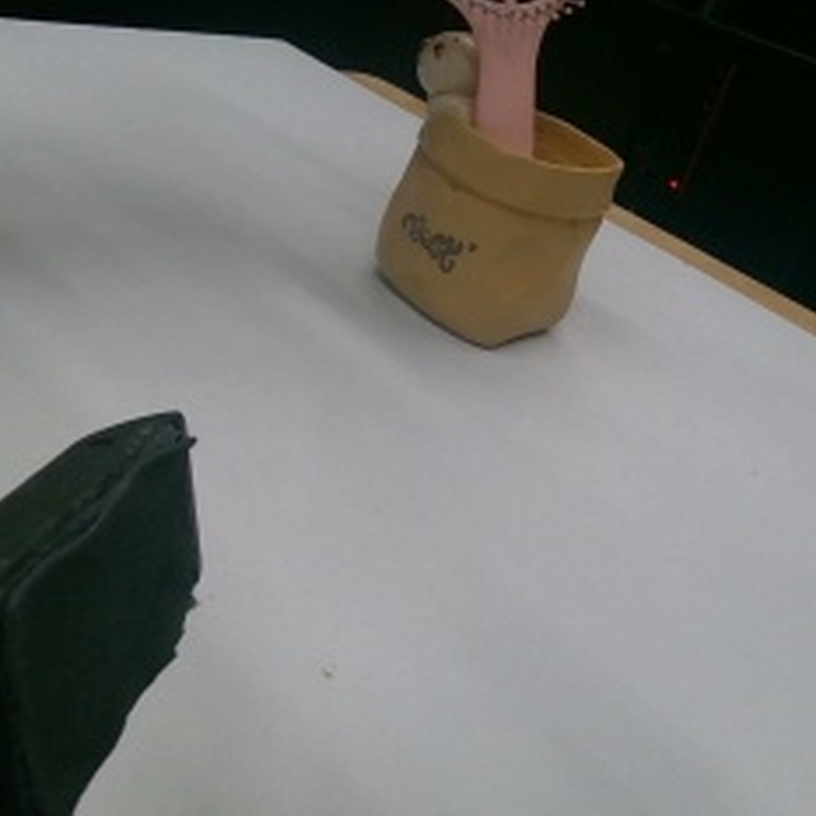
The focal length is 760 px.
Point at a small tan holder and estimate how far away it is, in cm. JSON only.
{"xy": [495, 215], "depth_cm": 27.2}
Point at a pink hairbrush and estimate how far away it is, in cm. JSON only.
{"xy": [506, 15], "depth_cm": 25.8}
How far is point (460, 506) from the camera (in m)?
0.22
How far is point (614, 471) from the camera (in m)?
0.26
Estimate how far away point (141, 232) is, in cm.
30.5
